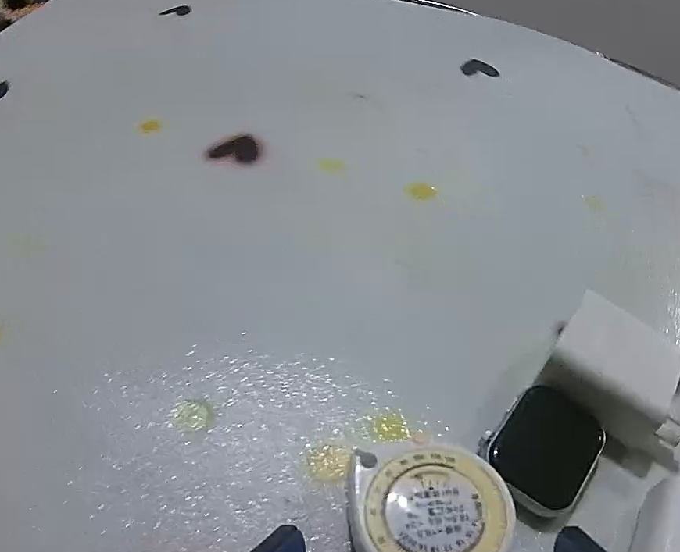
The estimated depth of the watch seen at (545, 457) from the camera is 18.4 cm.
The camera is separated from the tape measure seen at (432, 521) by 16.1 cm.
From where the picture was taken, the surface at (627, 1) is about 87.7 cm away.
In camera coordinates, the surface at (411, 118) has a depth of 34.0 cm.
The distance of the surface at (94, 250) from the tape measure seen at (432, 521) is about 18.8 cm.
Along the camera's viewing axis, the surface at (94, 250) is 25.2 cm out.
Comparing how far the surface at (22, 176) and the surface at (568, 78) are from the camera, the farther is the surface at (568, 78).
